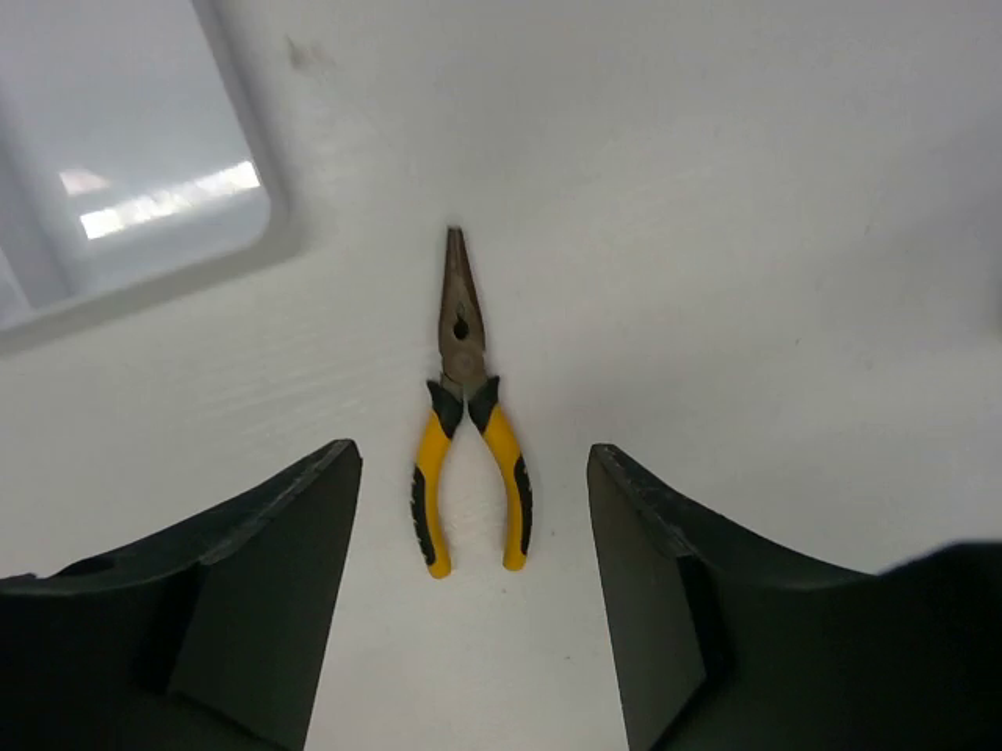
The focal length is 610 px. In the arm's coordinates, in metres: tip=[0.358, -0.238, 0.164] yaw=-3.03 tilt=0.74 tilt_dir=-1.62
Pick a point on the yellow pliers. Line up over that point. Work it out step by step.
Yellow pliers: pixel (461, 321)
Going straight down, the gripper lands at: (440, 377)
Error right in the image ≈ 0.009 m
Error up in the image ≈ 0.025 m
Image right, in the arm's axes = (cos(yaw), sin(yaw)) = (cos(-3.03), sin(-3.03)) = (-0.994, -0.111)
Image up, in the arm's axes = (-sin(yaw), cos(yaw)) = (0.111, -0.994)
Move = error right × image right + error up × image up = 0.009 × (-0.994, -0.111) + 0.025 × (0.111, -0.994) = (-0.006, -0.026) m
Target = tip + move = (0.358, -0.238) + (-0.006, -0.026) = (0.352, -0.264) m
Distance to move = √((-0.006)² + (-0.026)²) = 0.027 m
Lined up already (within 0.02 m)? 0.027 ≥ 0.02, so no
